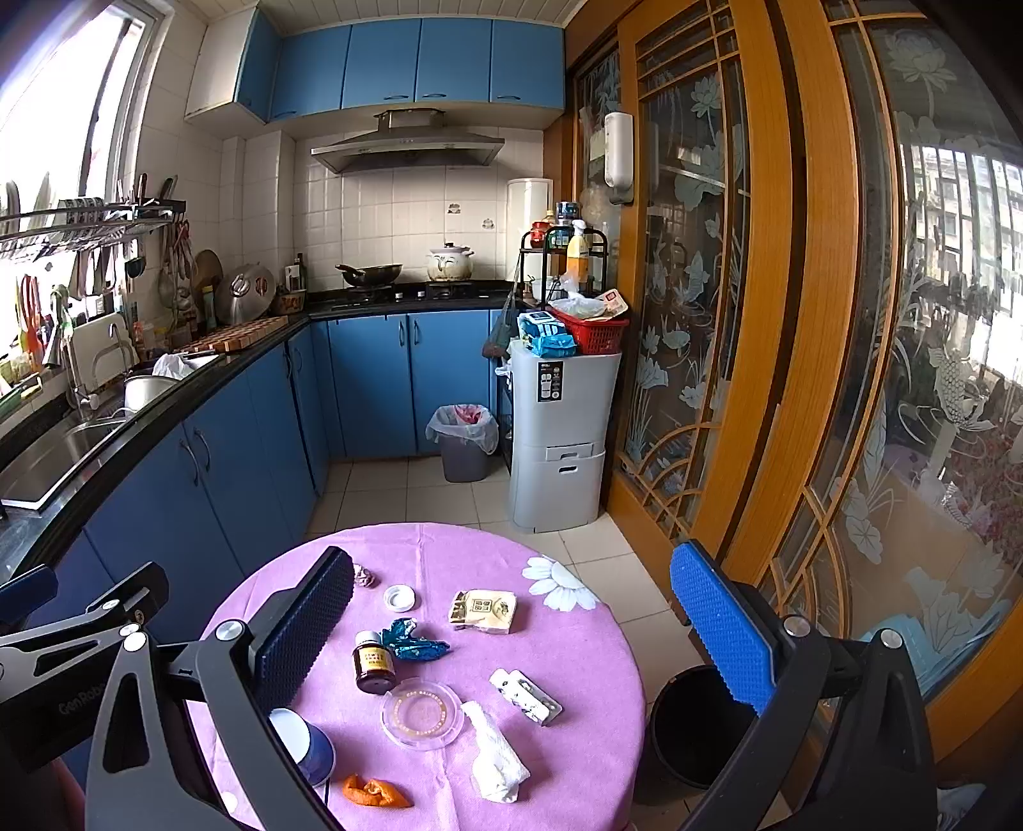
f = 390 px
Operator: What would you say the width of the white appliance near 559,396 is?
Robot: Roughly 12.9 inches.
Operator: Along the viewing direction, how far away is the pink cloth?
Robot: Roughly 10.8 inches.
